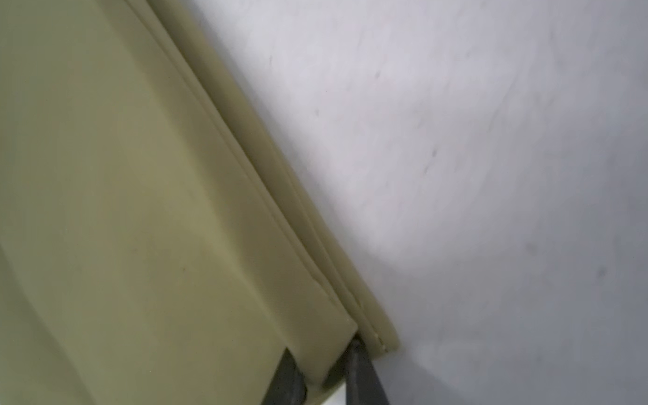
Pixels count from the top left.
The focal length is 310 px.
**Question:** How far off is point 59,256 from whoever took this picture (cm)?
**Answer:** 14.6 centimetres

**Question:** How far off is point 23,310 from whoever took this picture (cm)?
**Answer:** 17.2 centimetres

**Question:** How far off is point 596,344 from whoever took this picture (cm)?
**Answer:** 7.8 centimetres

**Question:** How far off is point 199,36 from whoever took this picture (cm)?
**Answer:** 10.6 centimetres

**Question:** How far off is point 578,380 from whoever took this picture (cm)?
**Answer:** 8.1 centimetres

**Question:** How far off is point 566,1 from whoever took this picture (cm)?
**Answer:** 7.2 centimetres

